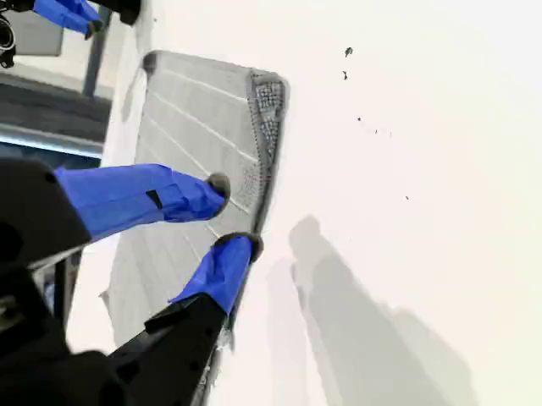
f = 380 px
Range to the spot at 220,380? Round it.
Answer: 8 inches
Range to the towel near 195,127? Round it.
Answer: 11 inches
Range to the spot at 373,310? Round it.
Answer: 5 inches
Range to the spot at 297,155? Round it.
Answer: 6 inches
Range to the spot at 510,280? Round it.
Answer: 3 inches
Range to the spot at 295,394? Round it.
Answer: 6 inches
